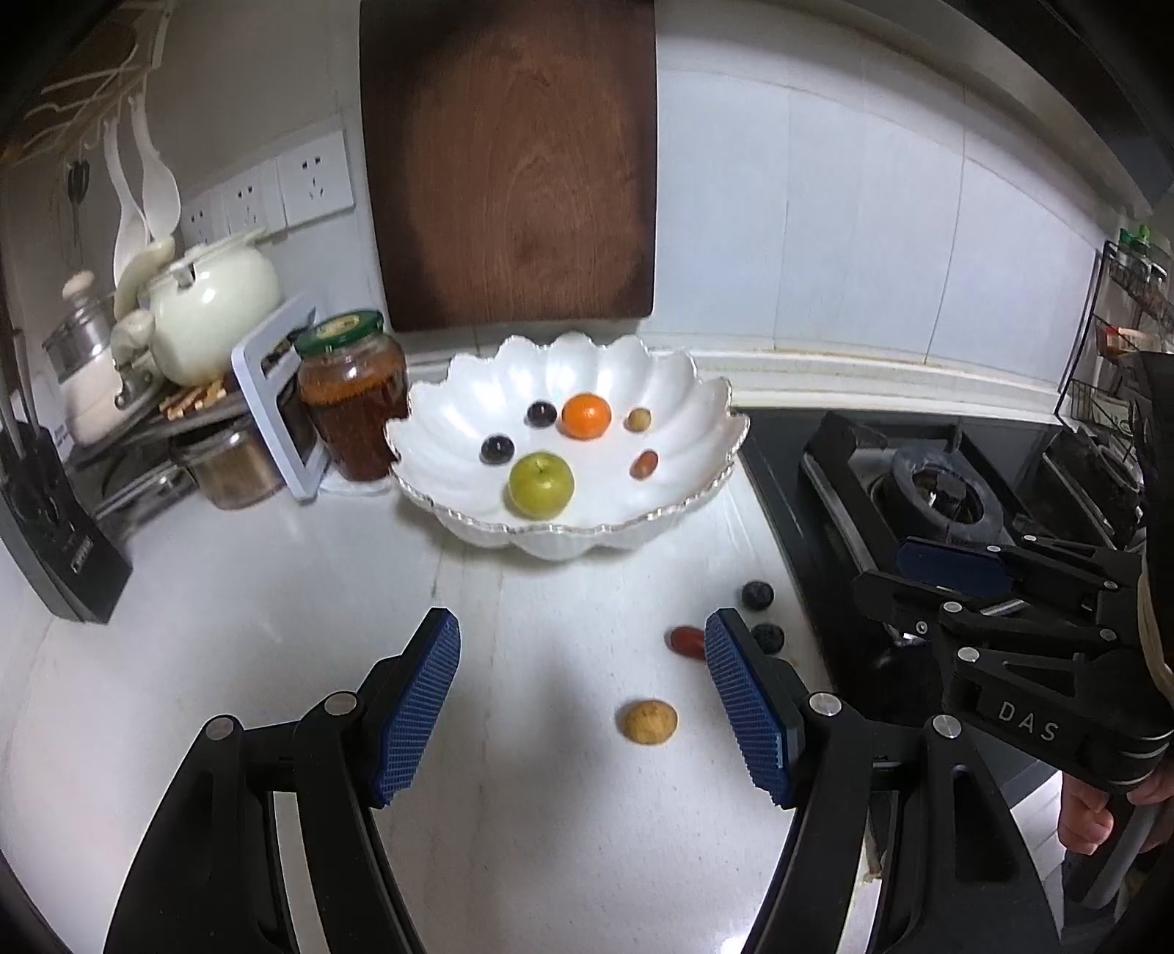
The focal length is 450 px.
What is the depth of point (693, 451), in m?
0.37
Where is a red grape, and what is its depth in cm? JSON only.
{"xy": [683, 640], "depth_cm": 25.3}
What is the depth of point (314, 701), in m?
0.23
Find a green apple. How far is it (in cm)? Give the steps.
Location: (540, 485)
Endpoints: (509, 476), (572, 497)
Apparent span = √((572 - 509)² + (497 - 476)²) = 66 px
Physical span ≈ 4.7 cm
Distance from the camera = focal length · physical span / apparent span = 450 · 4.7 / 66 = 32.0 cm
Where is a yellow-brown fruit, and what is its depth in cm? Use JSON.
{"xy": [649, 721], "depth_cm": 20.8}
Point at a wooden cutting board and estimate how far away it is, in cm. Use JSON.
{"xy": [514, 155], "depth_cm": 30.7}
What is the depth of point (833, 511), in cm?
32.4
